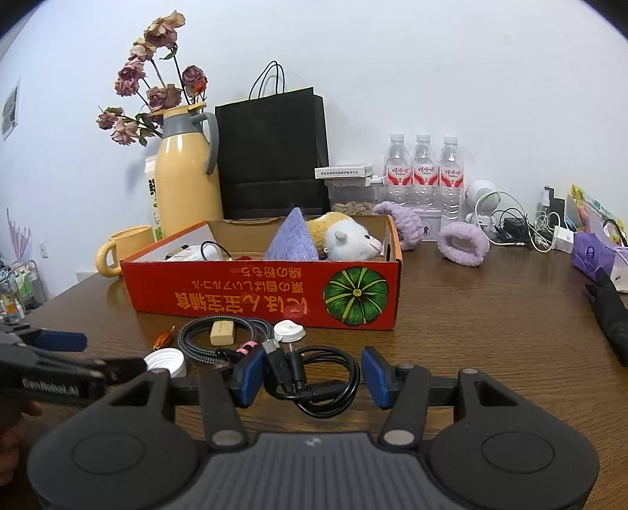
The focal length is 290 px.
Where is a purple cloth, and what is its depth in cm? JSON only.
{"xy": [408, 224], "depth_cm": 46.8}
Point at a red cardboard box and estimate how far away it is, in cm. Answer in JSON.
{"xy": [321, 293], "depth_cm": 26.3}
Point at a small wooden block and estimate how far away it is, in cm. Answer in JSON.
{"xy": [221, 335], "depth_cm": 25.8}
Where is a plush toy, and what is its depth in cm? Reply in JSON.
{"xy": [338, 238], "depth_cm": 30.4}
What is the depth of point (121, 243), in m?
0.446
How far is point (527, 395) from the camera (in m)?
0.166
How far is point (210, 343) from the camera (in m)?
0.263
